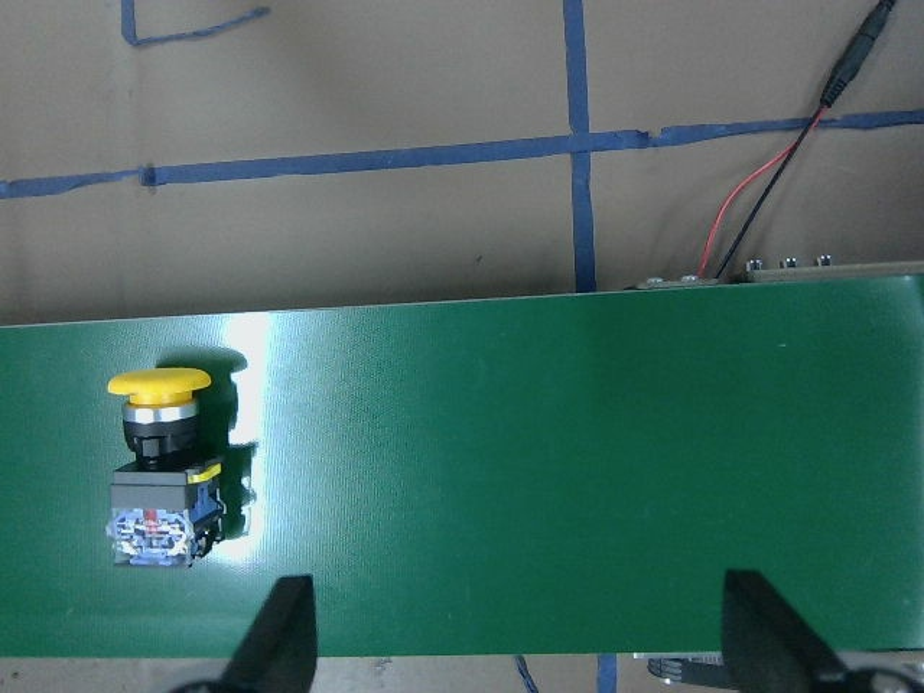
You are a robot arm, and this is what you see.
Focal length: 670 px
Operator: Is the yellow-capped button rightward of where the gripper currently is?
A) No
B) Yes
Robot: A)
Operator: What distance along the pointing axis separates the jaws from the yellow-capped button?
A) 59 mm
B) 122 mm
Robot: B)
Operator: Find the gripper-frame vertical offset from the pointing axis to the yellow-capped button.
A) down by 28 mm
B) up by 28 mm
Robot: B)
